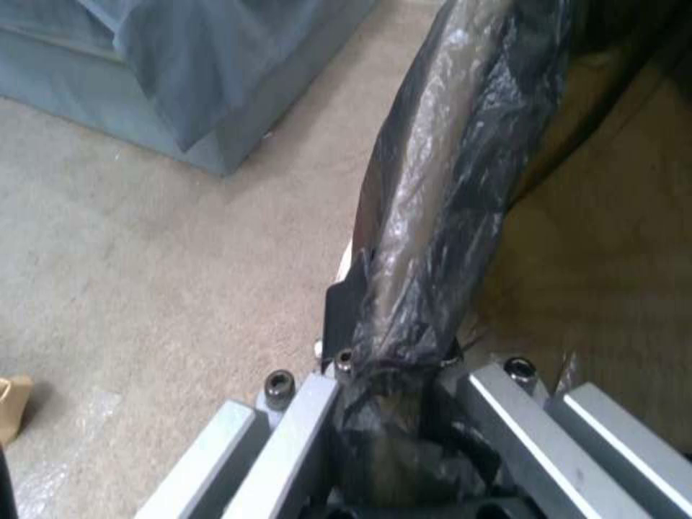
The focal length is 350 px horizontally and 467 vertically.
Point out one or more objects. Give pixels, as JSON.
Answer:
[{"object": "crinkled bag", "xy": [432, 217]}]

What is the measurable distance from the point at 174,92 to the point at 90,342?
0.286 m

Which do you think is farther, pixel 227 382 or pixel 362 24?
pixel 362 24

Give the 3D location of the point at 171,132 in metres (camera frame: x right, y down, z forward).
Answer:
(-0.254, -0.141, 0.513)

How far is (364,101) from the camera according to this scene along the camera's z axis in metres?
0.785

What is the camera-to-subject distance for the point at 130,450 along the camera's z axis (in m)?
0.397

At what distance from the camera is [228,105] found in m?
0.548

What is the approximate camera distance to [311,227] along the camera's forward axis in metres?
0.583

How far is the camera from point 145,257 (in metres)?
0.568

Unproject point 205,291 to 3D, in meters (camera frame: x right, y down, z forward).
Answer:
(-0.207, 0.033, 0.520)

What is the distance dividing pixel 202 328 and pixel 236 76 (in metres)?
0.290

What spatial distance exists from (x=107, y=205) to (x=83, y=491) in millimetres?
415

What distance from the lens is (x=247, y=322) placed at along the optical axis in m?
0.487

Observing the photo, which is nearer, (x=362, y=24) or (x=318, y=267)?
(x=318, y=267)

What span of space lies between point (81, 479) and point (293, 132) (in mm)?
556

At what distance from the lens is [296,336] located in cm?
47.2

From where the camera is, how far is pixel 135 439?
40.5 centimetres

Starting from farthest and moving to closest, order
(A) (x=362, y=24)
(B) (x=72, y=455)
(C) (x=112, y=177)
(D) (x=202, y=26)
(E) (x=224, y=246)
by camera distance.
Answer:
(A) (x=362, y=24)
(C) (x=112, y=177)
(E) (x=224, y=246)
(D) (x=202, y=26)
(B) (x=72, y=455)
